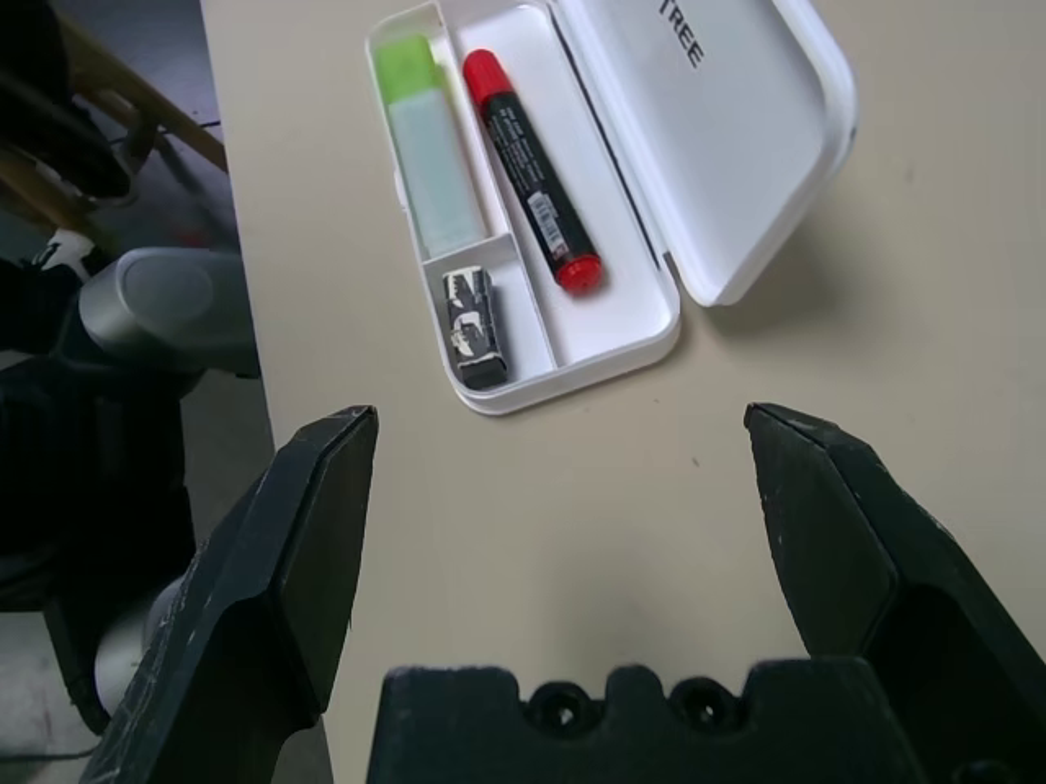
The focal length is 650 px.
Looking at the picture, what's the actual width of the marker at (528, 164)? approximately 1.6 centimetres
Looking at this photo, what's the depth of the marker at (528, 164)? approximately 25.3 centimetres
